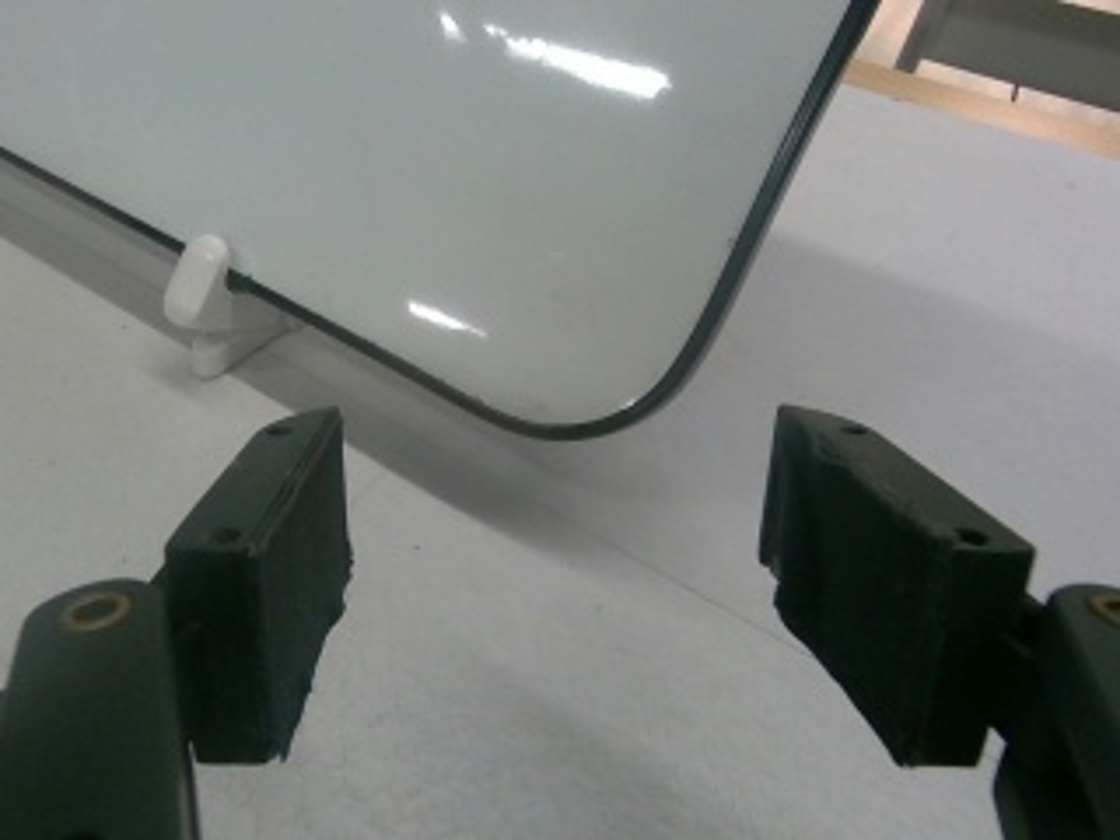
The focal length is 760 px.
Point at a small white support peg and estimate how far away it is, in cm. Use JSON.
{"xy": [236, 323], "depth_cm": 19.1}
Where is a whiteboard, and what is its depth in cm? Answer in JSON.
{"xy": [481, 173], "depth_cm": 15.7}
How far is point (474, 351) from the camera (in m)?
0.159
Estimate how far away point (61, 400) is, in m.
0.188
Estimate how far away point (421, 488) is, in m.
0.177
